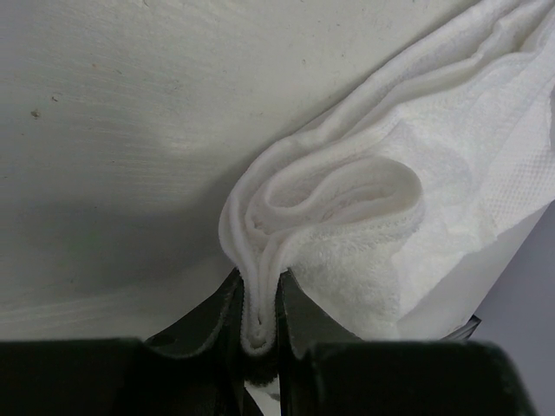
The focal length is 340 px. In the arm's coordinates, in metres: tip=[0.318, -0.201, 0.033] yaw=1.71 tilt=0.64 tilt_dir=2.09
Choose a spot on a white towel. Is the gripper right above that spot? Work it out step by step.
White towel: at (432, 159)
Where the gripper would land: (238, 238)
Offset right in the picture ≈ 0.122 m
Offset up in the picture ≈ 0.015 m
Picture right, in the arm's axes = (cos(yaw), sin(yaw)) = (cos(1.71), sin(1.71)) = (-0.139, 0.990)
Picture up, in the arm's axes = (-sin(yaw), cos(yaw)) = (-0.990, -0.139)
Move = offset right × picture right + offset up × picture up = 0.122 × (-0.139, 0.990) + 0.015 × (-0.990, -0.139) = (-0.032, 0.119) m
Target = tip + move = (0.318, -0.201) + (-0.032, 0.119) = (0.286, -0.082) m
Length of the move = √((-0.032)² + 0.119²) = 0.123 m
Lined up (within 0.02 m)? 0.123 ≥ 0.02, so no
